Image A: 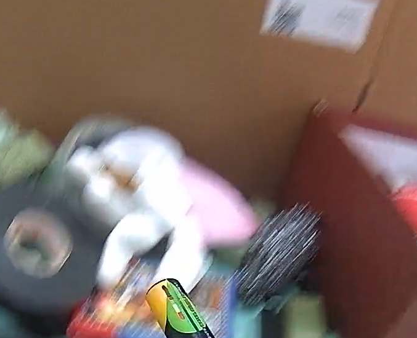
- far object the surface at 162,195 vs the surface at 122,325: surface at 162,195
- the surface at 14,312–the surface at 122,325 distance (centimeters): 6.1
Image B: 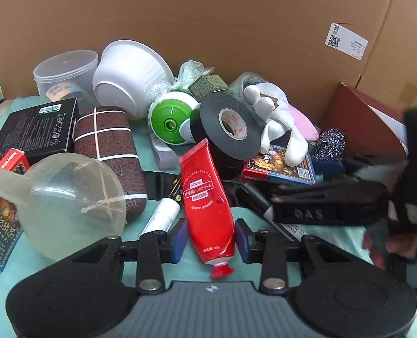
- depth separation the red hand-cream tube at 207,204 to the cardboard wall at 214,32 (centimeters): 8.1
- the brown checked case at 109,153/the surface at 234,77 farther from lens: surface at 234,77
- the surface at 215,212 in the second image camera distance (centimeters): 14.6
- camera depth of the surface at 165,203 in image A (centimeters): 28.8
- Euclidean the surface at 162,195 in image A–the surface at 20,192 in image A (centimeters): 9.2
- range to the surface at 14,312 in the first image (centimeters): 20.8
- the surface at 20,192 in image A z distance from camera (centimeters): 23.9
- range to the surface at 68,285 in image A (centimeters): 22.6
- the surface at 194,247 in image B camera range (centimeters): 14.8
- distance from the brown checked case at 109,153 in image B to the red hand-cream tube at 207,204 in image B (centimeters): 9.3
